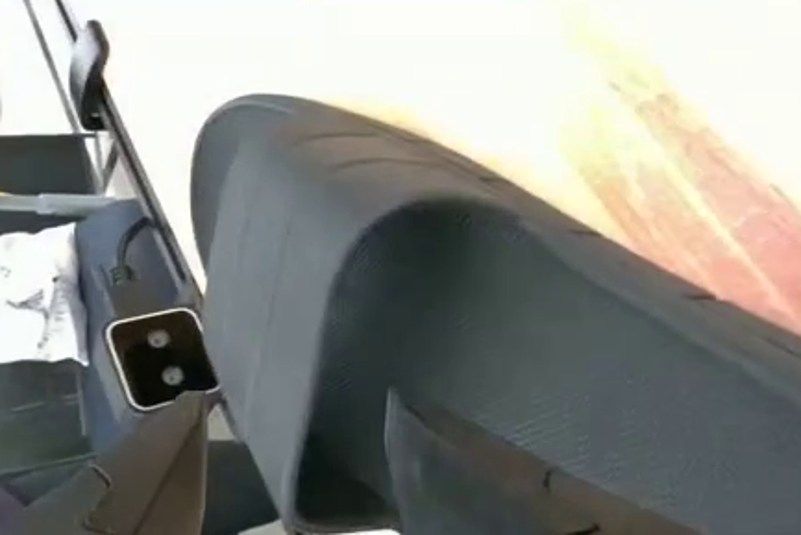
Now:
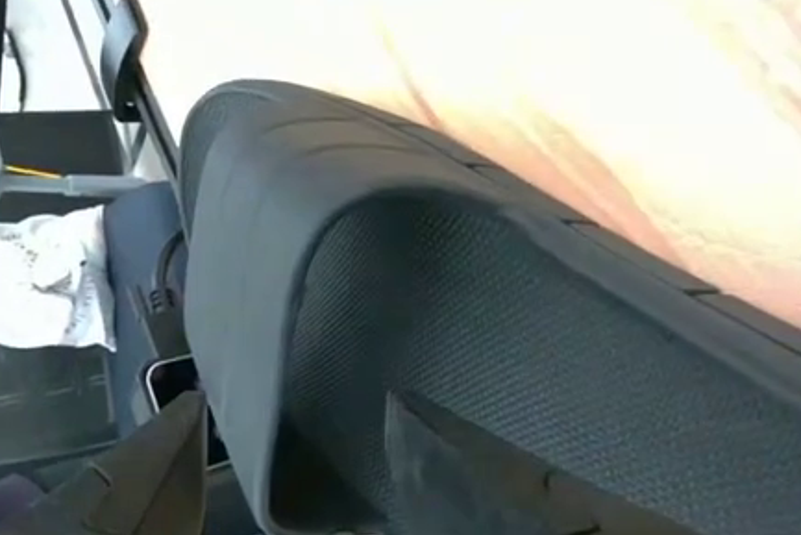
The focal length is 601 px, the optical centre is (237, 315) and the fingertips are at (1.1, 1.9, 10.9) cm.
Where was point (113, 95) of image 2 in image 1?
[82, 113]
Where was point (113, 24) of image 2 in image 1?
[80, 46]
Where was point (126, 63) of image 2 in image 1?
[90, 80]
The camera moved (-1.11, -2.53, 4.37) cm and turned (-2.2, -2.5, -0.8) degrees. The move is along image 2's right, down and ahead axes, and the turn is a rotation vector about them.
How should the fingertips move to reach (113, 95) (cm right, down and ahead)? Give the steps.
In image 1: (82, 113)
Lens distortion: small
Corrected for the turn = (82, 113) rotated by (2.2, 2.5, 0.8) degrees = (111, 87)
Disparity in y = 87 - 95 = -8 px, too small to triangulate
Estimated depth ≈ 31.0 cm
Right of the camera = (x - centre x) × depth / focal length = (113 - 237) × 31.0 / 601 = -6.4 cm
Down from the camera = (y - centre y) × depth / focal length = (95 - 315) × 31.0 / 601 = -11.3 cm
Offset = (right, down, depth) - fingertips = (-6.4, -11.3, 31.0) - (1.1, 1.9, 10.9) = (-7.5, -13.2, 20.1) cm
Between the fingers? no
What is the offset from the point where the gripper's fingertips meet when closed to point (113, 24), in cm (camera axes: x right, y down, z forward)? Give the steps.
In image 1: (80, 46)
Lens distortion: small
Corrected for the turn = (80, 46) rotated by (2.2, 2.5, 0.8) degrees = (109, 19)
Disparity in y = 19 - 24 = -5 px, too small to triangulate
Estimated depth ≈ 29.6 cm
Right of the camera = (x - centre x) × depth / focal length = (113 - 237) × 29.6 / 601 = -6.1 cm
Down from the camera = (y - centre y) × depth / focal length = (24 - 315) × 29.6 / 601 = -14.3 cm
Offset = (right, down, depth) - fingertips = (-6.1, -14.3, 29.6) - (1.1, 1.9, 10.9) = (-7.2, -16.2, 18.7) cm
Between the fingers? no
